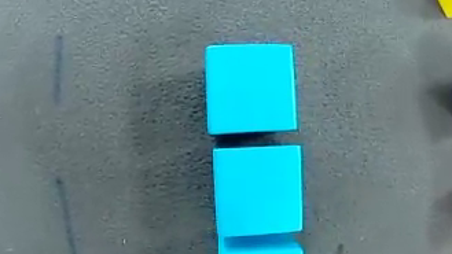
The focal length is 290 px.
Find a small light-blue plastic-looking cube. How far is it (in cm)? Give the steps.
Pixel: (250, 77)
Edges: (206, 89), (294, 89)
Apparent size = 294 − 206 = 88 px
Physical size ≈ 2.9 cm
Distance from the camera = focal length × physical size / apparent size = 290 × 2.9 / 88 = 9.6 cm
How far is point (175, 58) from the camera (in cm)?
11.7
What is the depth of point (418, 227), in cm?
14.0
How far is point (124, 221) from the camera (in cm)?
11.9
